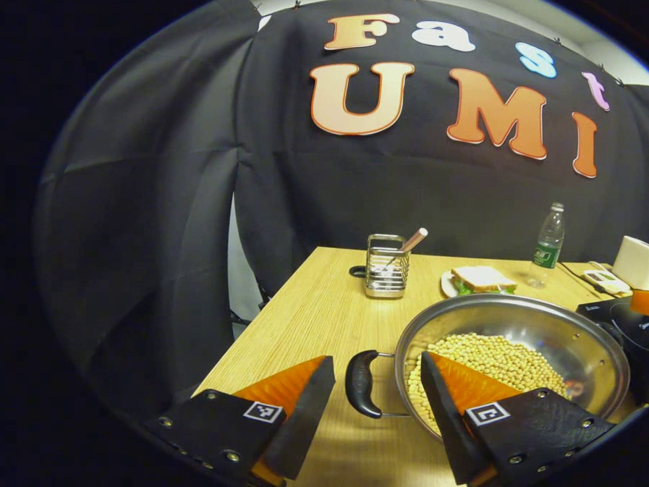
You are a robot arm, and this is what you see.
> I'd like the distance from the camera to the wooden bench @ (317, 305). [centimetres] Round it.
36
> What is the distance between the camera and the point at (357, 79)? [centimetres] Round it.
51
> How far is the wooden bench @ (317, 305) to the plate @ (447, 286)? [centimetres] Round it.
25
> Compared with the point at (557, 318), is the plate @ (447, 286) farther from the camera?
yes
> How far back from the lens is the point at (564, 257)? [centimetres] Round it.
48
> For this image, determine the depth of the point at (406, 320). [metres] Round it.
0.31
